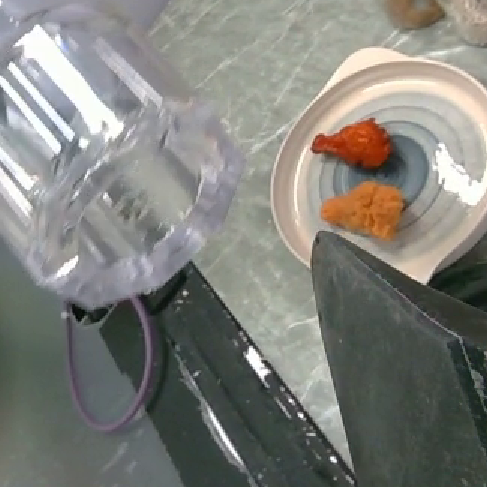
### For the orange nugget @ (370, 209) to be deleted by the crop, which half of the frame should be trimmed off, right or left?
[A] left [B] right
[B] right

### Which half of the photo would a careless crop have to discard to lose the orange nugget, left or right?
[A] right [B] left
[A] right

